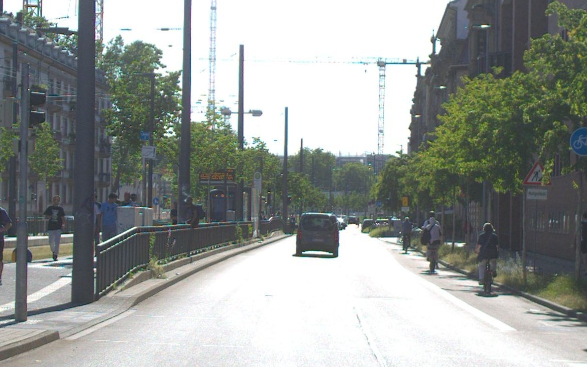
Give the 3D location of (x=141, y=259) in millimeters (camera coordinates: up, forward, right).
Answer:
(-1509, 34224, -3043)

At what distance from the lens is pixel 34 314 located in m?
28.0

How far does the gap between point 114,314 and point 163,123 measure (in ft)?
53.0

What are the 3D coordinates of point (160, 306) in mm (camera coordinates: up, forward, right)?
(-2245, 31365, -2433)

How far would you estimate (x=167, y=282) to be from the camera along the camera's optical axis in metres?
38.5

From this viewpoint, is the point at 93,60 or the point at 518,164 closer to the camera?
the point at 93,60

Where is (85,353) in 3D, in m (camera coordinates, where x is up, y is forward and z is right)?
(-2.02, 20.51, -2.50)

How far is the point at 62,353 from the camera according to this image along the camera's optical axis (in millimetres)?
19718

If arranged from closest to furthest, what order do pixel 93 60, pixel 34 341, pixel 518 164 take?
1. pixel 34 341
2. pixel 93 60
3. pixel 518 164

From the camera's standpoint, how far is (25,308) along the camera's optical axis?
95.7 ft

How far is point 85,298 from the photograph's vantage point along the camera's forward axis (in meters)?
32.0

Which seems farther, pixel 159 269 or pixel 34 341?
pixel 159 269

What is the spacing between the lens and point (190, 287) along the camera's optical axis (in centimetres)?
3940

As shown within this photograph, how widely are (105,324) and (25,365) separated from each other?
845 centimetres

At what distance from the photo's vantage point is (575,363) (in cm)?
2192

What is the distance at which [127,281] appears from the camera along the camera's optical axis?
31747mm

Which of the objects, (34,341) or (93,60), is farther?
(93,60)

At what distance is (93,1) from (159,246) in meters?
9.85

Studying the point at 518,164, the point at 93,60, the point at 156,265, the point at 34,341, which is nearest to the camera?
the point at 34,341

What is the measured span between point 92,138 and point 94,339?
7.02m

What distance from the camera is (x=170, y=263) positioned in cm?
3990

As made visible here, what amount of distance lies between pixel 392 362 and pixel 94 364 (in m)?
3.90

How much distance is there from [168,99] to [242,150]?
23665mm
